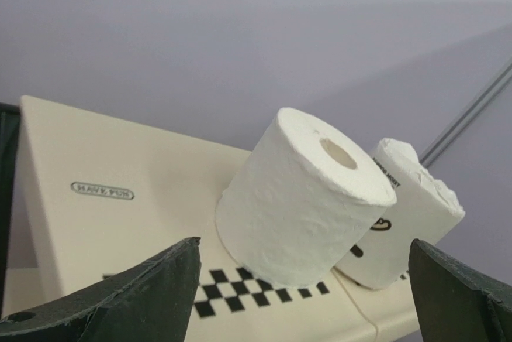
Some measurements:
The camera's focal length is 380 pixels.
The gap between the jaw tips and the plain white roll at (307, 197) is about 111 mm.
